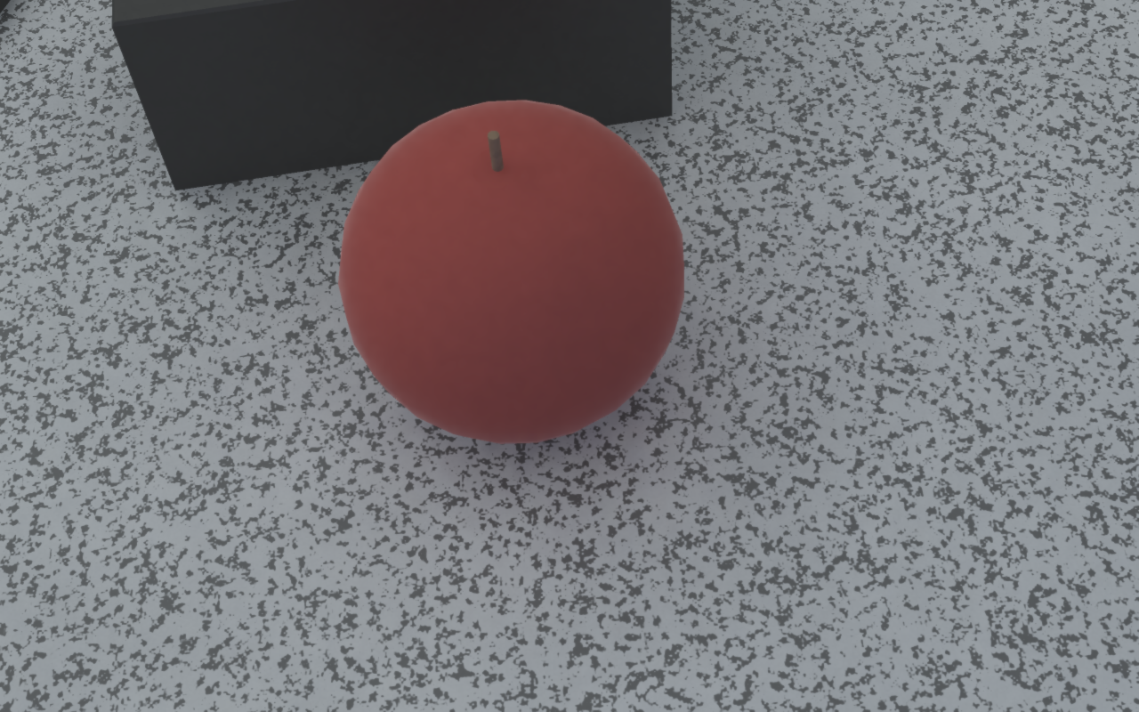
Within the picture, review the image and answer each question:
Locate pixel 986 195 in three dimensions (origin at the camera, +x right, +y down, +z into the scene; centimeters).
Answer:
(11.0, -4.2, 43.9)

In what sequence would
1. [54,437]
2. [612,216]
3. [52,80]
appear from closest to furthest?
[612,216], [54,437], [52,80]

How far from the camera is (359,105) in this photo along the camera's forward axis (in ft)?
1.440

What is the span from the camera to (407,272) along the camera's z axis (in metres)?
0.354

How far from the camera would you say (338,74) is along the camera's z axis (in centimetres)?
42.9

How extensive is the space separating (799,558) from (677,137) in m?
0.132

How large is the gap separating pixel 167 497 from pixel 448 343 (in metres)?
0.093

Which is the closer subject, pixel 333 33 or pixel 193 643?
pixel 193 643

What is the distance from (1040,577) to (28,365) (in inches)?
10.02

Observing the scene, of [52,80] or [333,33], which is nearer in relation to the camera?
[333,33]

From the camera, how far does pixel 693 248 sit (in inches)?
17.10

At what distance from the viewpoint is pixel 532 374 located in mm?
354

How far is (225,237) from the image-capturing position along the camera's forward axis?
0.446 meters

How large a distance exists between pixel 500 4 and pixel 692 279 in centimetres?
8.5

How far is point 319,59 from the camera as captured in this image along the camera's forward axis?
0.423 m

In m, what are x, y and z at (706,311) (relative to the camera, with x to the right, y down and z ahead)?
(0.035, -0.011, 0.422)

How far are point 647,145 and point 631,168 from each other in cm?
8.9

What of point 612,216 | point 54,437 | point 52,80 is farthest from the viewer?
point 52,80

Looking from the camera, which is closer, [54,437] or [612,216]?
[612,216]

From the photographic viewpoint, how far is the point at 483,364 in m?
0.353

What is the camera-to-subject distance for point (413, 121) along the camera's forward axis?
17.59 inches

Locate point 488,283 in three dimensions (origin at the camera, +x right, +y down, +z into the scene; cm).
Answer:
(-1.7, -1.5, 34.7)

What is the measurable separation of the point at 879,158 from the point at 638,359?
0.389ft
